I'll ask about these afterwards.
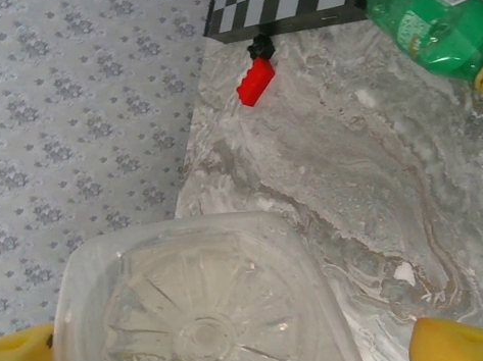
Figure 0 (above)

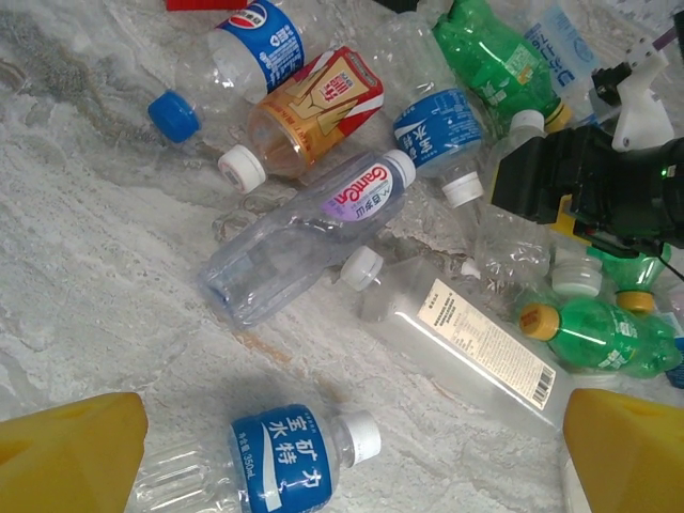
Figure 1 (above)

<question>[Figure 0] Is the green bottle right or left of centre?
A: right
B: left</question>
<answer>A</answer>
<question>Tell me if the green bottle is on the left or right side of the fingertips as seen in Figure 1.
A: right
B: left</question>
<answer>A</answer>
